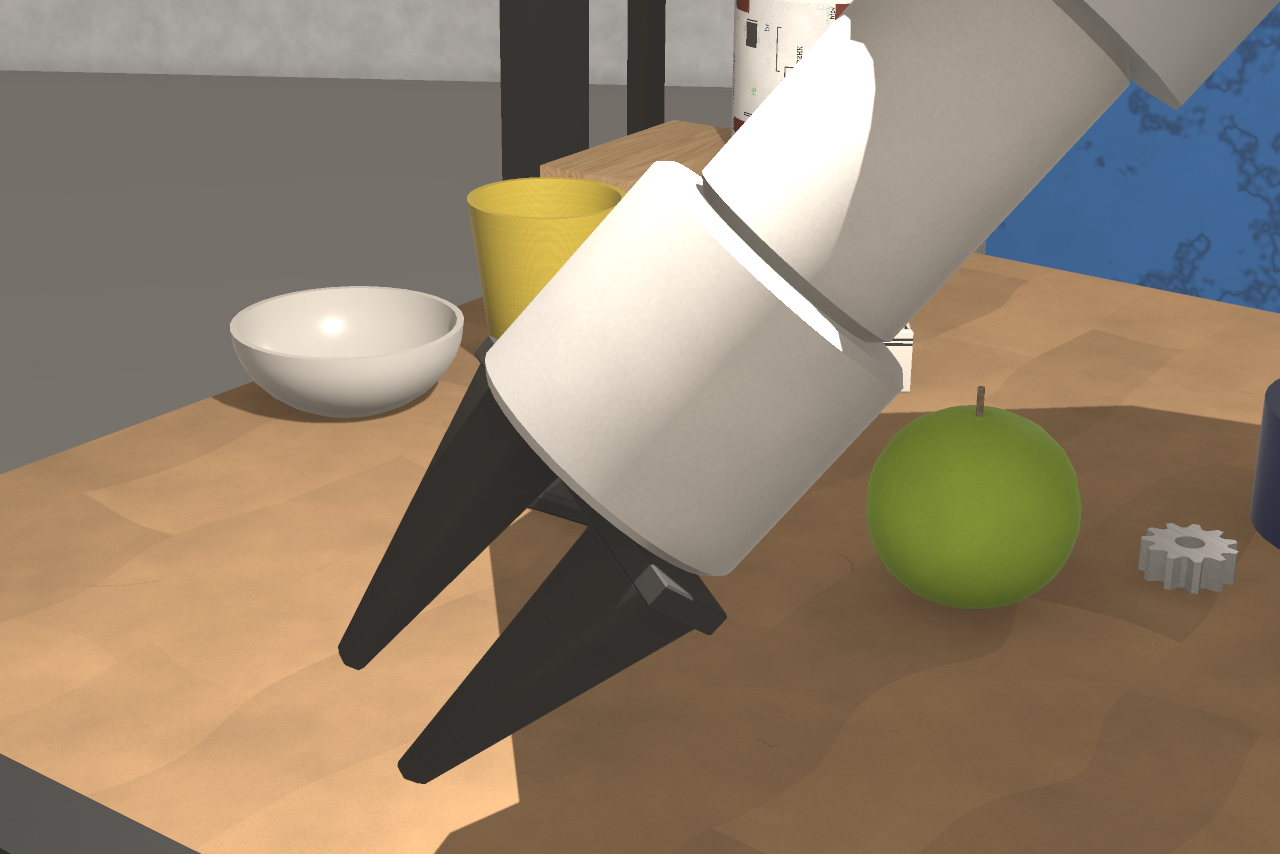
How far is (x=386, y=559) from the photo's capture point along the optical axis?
0.464m

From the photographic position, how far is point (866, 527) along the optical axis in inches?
30.29

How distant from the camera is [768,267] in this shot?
0.402m

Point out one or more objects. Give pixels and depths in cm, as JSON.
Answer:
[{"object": "bowl", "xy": [346, 335], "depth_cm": 92.1}]

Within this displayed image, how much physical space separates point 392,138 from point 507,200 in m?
3.076

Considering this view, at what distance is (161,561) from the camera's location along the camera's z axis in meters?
0.737

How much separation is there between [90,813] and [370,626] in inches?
4.09

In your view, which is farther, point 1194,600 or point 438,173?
point 438,173

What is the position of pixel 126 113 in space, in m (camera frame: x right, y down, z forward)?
(-1.032, -0.630, 4.121)

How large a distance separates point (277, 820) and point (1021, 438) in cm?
27.3

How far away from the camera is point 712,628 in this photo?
16.45 inches

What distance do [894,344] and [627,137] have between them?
8.87 inches

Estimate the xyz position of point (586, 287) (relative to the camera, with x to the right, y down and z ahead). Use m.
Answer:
(-0.011, -0.028, 0.412)

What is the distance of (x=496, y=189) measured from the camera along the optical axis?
923 millimetres

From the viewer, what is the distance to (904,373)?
90.0cm

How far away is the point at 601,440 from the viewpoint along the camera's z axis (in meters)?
0.404
